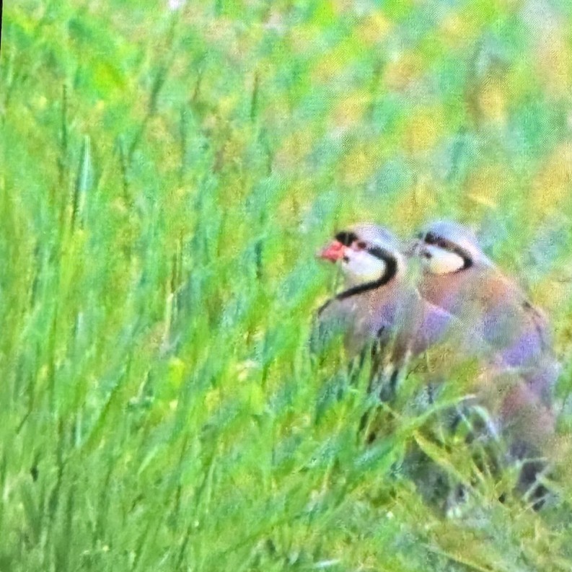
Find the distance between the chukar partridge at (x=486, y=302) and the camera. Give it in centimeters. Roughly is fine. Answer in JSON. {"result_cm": 121}
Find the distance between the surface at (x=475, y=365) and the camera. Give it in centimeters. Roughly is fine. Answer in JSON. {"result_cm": 120}
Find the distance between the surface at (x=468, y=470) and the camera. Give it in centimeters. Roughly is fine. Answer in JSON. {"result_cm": 119}
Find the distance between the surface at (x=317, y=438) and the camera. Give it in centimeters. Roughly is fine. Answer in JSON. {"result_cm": 118}
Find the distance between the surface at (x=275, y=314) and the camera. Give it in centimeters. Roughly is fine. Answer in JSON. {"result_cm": 120}
